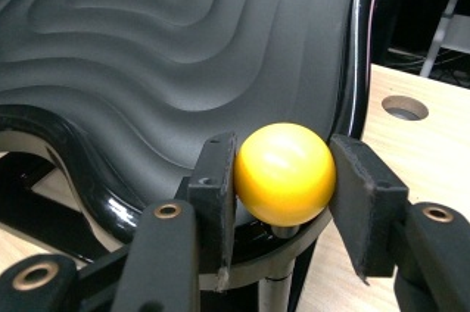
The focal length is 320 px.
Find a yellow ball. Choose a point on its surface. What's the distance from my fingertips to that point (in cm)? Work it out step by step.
Where the fingertips would meet: at (276, 154), depth ≈ 11.2 cm
Yellow ball: at (283, 174), depth ≈ 8.0 cm
Forward = object depth - fingertip depth = 8.0 - 11.2 = -3.2 cm
Right of the fingertips ≈ -0.1 cm
Down from the fingertips ≈ 0.3 cm
Distance = √(forward² + right² + down²) = √((-3.2)² + (-0.1)² + 0.3²) = 3.2 cm
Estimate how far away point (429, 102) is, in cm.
36.8
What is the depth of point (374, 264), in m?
0.071
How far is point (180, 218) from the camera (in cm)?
6.2
